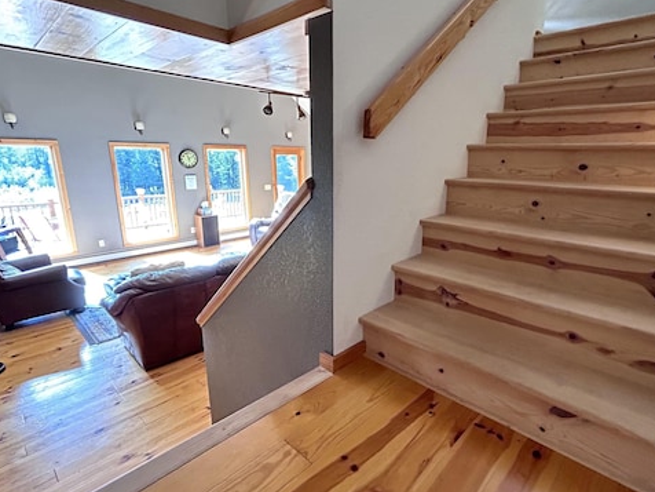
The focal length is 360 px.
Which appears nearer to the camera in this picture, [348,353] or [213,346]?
[348,353]

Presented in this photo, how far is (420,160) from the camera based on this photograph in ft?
5.51

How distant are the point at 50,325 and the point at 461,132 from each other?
5018mm

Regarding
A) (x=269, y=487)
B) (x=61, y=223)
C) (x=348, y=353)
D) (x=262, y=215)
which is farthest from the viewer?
(x=262, y=215)

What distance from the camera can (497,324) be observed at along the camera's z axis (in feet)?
4.48

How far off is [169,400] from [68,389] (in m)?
0.91

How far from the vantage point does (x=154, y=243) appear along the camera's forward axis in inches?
298

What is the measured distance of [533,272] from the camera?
4.60 ft

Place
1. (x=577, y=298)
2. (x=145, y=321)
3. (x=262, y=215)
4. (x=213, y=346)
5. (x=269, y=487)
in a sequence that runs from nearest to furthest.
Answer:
1. (x=269, y=487)
2. (x=577, y=298)
3. (x=213, y=346)
4. (x=145, y=321)
5. (x=262, y=215)

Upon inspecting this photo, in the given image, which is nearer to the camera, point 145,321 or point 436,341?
point 436,341

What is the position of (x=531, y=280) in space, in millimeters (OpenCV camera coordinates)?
(864, 144, 1403)

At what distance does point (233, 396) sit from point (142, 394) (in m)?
1.37

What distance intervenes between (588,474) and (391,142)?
4.36 feet

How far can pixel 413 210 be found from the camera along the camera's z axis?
5.60ft

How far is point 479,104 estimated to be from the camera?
1.98m

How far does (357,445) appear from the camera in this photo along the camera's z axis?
113 centimetres

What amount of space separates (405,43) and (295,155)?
26.2 ft

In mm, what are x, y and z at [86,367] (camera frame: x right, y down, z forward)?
(-2221, 1131, 3641)

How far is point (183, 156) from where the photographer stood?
7.50 metres

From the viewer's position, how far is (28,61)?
599cm

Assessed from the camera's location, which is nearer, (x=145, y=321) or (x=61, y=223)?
(x=145, y=321)

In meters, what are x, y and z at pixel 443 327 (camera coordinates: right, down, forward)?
(0.49, 0.34, 1.43)

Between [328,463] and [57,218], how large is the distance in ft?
23.5
